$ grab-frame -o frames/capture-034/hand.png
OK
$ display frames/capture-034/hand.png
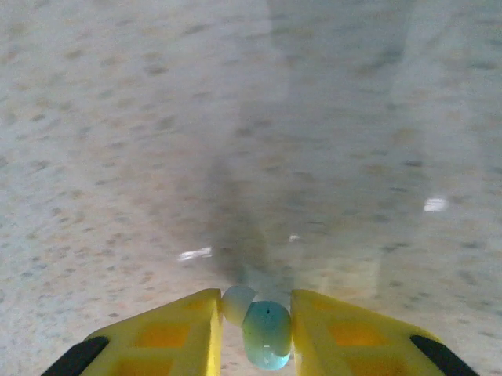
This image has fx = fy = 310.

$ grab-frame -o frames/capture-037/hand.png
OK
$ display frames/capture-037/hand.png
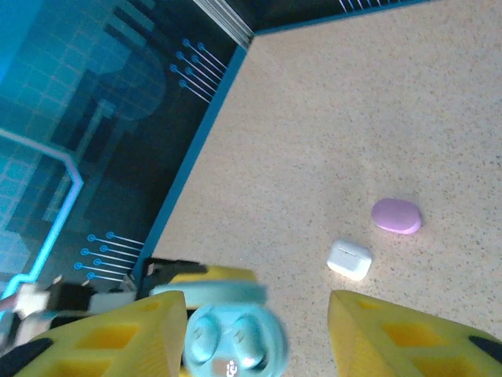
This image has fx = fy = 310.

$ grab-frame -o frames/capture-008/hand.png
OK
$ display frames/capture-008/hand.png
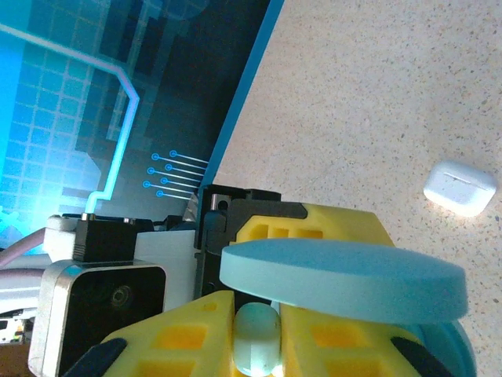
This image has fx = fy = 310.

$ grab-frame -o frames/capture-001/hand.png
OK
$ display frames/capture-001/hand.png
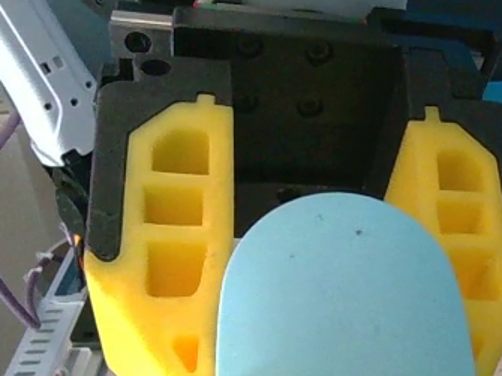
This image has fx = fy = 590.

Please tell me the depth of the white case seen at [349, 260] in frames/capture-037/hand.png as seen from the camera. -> roughly 40.9 cm
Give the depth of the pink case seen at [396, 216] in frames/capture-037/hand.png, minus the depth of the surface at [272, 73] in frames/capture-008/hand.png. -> -23.6 cm
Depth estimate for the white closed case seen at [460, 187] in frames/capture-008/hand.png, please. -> roughly 29.3 cm
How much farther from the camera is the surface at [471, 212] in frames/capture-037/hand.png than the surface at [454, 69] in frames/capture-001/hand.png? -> 22.3 cm
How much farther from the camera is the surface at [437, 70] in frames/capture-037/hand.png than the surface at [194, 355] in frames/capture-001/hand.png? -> 34.5 cm
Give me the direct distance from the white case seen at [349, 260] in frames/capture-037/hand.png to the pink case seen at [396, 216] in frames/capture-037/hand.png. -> roughly 8.3 cm
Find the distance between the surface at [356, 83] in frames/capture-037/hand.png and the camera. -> roughly 53.4 cm
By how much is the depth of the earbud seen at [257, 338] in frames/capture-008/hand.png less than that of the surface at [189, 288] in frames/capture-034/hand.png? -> 2.0 cm
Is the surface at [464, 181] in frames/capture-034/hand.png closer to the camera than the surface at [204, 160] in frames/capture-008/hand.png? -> yes
